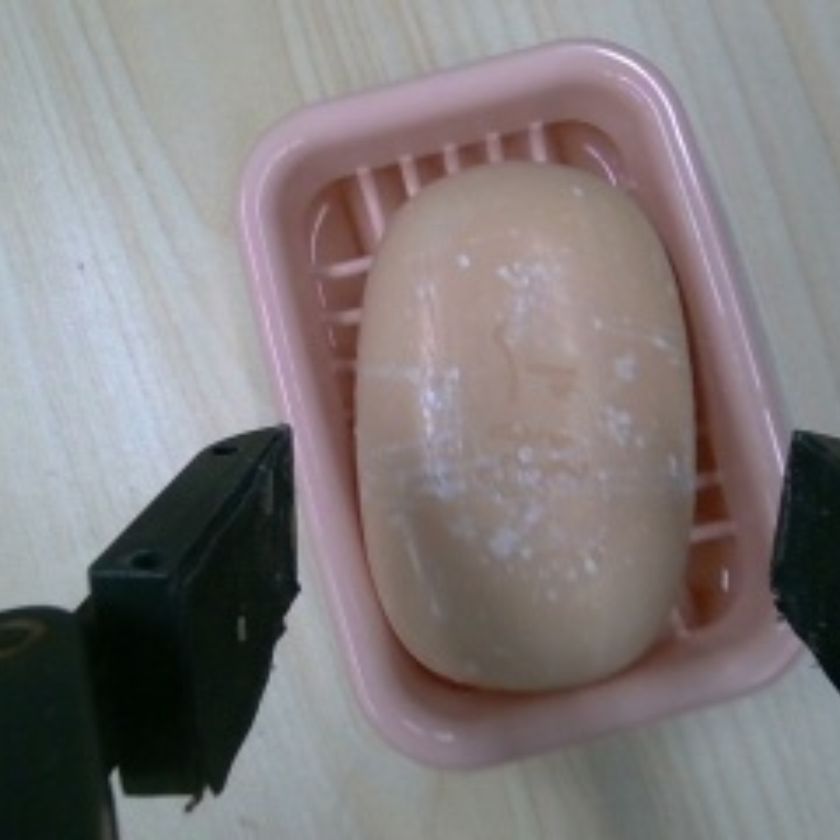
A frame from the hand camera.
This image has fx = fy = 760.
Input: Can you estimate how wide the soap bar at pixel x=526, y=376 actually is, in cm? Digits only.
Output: 5.4
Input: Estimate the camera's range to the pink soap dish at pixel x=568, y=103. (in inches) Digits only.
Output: 5.4
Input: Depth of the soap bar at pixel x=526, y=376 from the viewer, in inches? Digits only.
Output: 4.7
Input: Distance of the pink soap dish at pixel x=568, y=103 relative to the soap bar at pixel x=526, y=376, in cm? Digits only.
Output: 5.5
